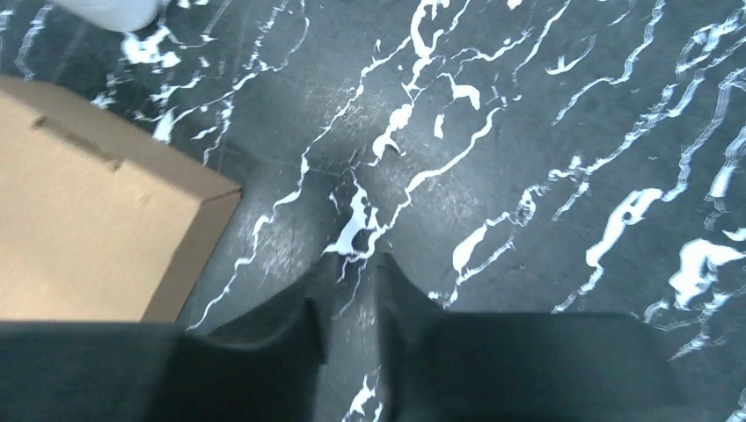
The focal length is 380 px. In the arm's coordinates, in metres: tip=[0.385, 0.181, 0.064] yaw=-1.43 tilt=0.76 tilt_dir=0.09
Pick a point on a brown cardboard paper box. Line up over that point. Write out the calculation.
Brown cardboard paper box: pixel (117, 210)
Spot straight below the gripper: (353, 239)
Error right in the picture ≈ -0.083 m
Error up in the picture ≈ 0.022 m
Picture right, in the arm's axes = (cos(yaw), sin(yaw)) = (cos(-1.43), sin(-1.43)) = (0.140, -0.990)
Picture up, in the arm's axes = (-sin(yaw), cos(yaw)) = (0.990, 0.140)
Move = error right · picture right + error up · picture up = -0.083 · (0.140, -0.990) + 0.022 · (0.990, 0.140) = (0.010, 0.085) m
New position = tip + move = (0.385, 0.181) + (0.010, 0.085) = (0.395, 0.266) m
Length of the move = √(0.010² + 0.085²) = 0.086 m
Lined up before moving (within 0.02 m)? 0.086 ≥ 0.02, so no
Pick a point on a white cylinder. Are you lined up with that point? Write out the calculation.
White cylinder: pixel (122, 17)
Spot straight below the gripper: (353, 239)
Error right in the picture ≈ -0.089 m
Error up in the picture ≈ 0.096 m
Picture right, in the arm's axes = (cos(yaw), sin(yaw)) = (cos(-1.43), sin(-1.43)) = (0.140, -0.990)
Picture up, in the arm's axes = (-sin(yaw), cos(yaw)) = (0.990, 0.140)
Move = error right · picture right + error up · picture up = -0.089 · (0.140, -0.990) + 0.096 · (0.990, 0.140) = (0.083, 0.102) m
New position = tip + move = (0.385, 0.181) + (0.083, 0.102) = (0.468, 0.283) m
Length of the move = √(0.083² + 0.102²) = 0.132 m
Lined up (within 0.02 m)? 0.132 ≥ 0.02, so no
